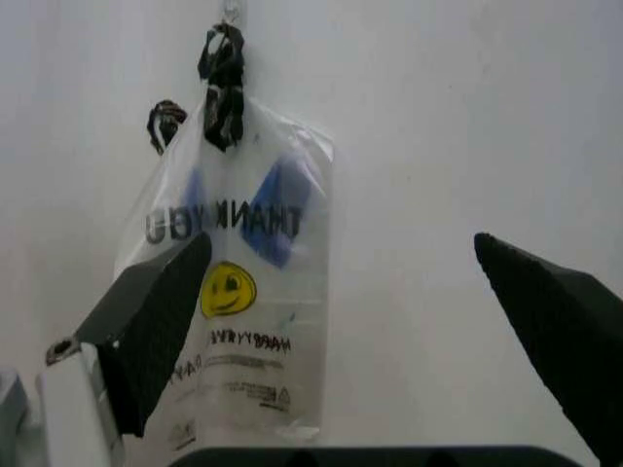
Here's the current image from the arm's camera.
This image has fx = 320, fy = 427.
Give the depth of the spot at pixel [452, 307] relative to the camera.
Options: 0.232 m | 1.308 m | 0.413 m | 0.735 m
0.413 m
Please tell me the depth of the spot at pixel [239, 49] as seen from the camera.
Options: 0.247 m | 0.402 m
0.402 m
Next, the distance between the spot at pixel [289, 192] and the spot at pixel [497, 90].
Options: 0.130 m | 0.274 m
0.274 m
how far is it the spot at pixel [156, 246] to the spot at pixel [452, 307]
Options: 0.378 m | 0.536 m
0.378 m
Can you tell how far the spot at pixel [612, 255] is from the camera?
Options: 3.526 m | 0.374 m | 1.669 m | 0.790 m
0.374 m
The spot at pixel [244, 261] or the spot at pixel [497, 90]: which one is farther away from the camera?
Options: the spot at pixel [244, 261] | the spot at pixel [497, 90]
the spot at pixel [244, 261]
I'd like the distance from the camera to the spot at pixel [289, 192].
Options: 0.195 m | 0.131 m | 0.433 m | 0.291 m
0.433 m
